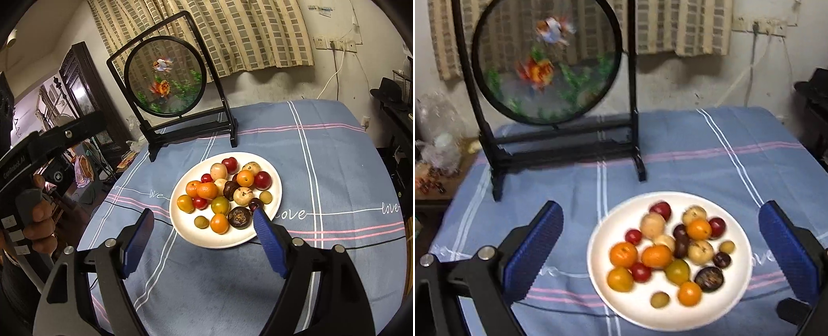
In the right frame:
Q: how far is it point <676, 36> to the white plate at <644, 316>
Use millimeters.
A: 944 millimeters.
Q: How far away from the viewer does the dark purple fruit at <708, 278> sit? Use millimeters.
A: 317 millimeters.
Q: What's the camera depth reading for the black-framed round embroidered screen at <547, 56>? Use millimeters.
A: 405 millimeters.
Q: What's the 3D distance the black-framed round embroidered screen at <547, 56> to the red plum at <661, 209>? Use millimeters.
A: 343 millimeters.
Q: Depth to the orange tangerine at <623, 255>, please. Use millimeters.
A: 353 millimeters.
